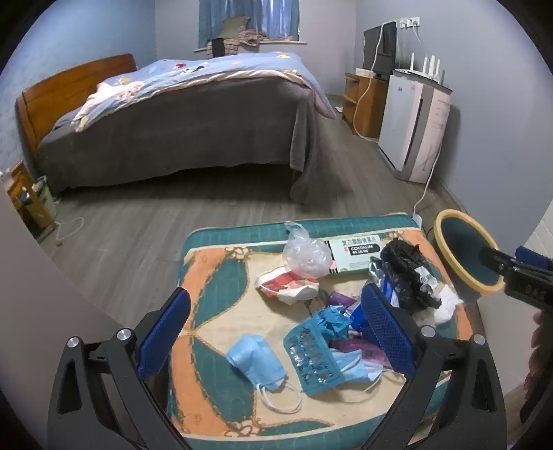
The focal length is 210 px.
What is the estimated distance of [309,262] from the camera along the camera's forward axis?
310 mm

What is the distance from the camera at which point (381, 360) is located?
23.3cm

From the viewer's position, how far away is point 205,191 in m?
0.92

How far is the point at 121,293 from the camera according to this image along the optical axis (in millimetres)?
545

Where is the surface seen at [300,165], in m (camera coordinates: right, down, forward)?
(0.086, -0.230, 0.753)

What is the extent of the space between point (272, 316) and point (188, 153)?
2.479 feet

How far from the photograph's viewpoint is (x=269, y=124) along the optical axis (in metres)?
0.70

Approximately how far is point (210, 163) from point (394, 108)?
1047 mm

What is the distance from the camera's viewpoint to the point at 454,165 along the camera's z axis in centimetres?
79.6

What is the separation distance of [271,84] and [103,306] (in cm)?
95.4

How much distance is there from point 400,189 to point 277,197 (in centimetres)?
64.4

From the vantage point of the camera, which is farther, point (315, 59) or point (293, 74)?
point (315, 59)

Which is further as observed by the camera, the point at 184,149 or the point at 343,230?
the point at 184,149

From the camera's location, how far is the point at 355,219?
1.422 feet

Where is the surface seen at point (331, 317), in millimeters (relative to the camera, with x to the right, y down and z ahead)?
(70, 115, 252)

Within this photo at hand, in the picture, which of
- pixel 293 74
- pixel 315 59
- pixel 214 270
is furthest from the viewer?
pixel 315 59

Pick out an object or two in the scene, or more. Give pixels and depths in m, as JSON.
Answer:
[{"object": "crumpled black bag", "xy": [407, 277], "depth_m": 0.259}, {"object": "white air purifier", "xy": [411, 125], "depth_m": 0.815}, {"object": "blue face mask", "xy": [257, 363], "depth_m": 0.227}, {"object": "patterned cushion", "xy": [214, 304], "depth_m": 0.313}, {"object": "wooden stand", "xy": [366, 100], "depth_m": 1.278}, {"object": "medicine box", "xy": [355, 254], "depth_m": 0.359}]

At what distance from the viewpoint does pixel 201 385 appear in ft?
0.71
